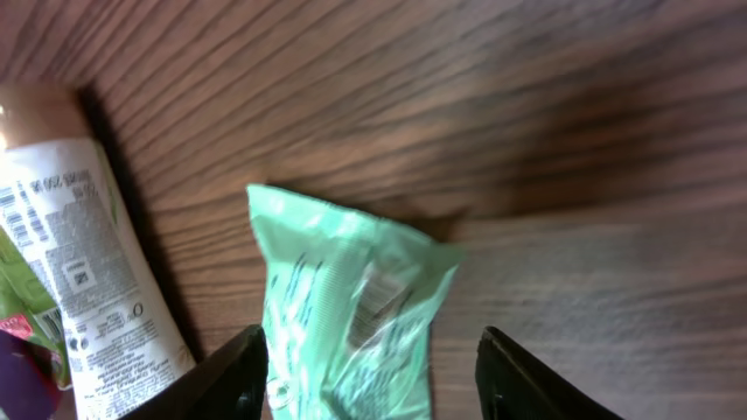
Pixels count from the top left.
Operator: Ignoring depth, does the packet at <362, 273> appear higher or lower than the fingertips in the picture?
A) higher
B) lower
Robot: A)
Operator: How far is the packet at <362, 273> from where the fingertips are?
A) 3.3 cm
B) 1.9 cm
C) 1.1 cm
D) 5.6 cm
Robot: A)
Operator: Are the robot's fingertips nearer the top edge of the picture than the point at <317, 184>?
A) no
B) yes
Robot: A)
